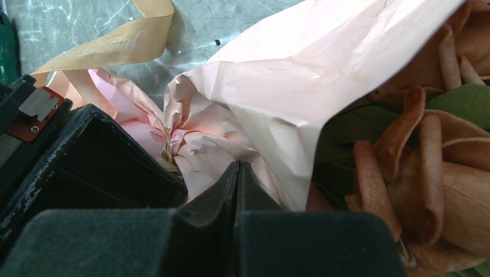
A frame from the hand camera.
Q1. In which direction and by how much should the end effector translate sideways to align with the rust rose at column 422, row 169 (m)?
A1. right 0.057

